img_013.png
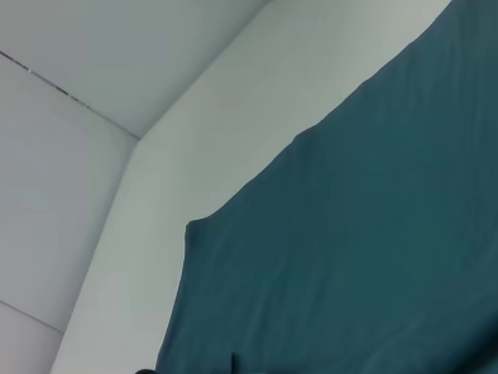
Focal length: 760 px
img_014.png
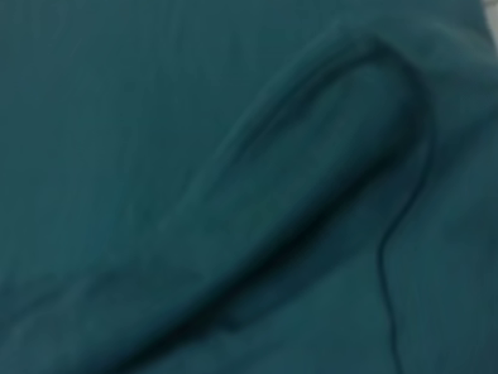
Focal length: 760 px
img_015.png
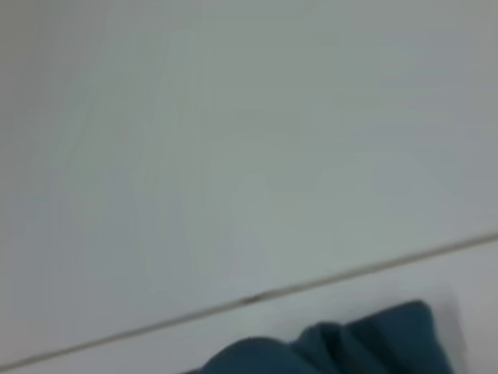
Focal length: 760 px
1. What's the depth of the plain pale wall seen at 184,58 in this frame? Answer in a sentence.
The plain pale wall seen at 184,58 is at a depth of 44.2 centimetres.
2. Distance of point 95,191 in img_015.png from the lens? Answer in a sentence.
Along the camera's viewing axis, point 95,191 in img_015.png is 40.1 centimetres out.
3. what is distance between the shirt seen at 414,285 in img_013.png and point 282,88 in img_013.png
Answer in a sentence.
The Euclidean distance from the shirt seen at 414,285 in img_013.png to point 282,88 in img_013.png measures 41.9 centimetres.
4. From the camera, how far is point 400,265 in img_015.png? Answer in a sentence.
The estimated depth of point 400,265 in img_015.png from the camera is 30.5 centimetres.
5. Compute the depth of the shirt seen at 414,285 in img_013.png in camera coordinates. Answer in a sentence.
The range from the camera to the shirt seen at 414,285 in img_013.png is 45.7 centimetres.
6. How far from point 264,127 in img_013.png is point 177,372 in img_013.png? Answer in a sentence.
The segment joining point 177,372 in img_013.png and point 264,127 in img_013.png has a length of 28.4 centimetres.
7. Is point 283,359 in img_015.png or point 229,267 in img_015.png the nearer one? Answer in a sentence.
Looking at point 283,359 in img_015.png and point 229,267 in img_015.png, what sits nearer the lens is point 283,359 in img_015.png.
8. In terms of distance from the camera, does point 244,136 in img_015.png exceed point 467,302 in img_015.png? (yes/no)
Yes.
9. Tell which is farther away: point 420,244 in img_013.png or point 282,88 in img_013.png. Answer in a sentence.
Of point 420,244 in img_013.png and point 282,88 in img_013.png, the one sitting further away is point 282,88 in img_013.png.
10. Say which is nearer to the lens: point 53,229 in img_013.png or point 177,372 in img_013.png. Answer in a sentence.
The nearer to the camera, of point 53,229 in img_013.png and point 177,372 in img_013.png, is point 177,372 in img_013.png.
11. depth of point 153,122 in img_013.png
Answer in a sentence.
Measured from the camera, point 153,122 in img_013.png is 128.4 centimetres away.
